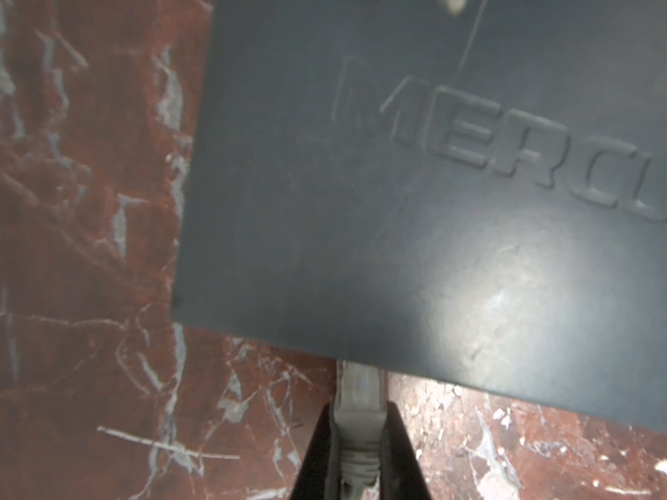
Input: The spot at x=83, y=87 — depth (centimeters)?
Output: 8.5
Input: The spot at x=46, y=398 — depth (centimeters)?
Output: 10.4
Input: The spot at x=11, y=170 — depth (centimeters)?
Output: 9.0
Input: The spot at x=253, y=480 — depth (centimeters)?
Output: 10.7
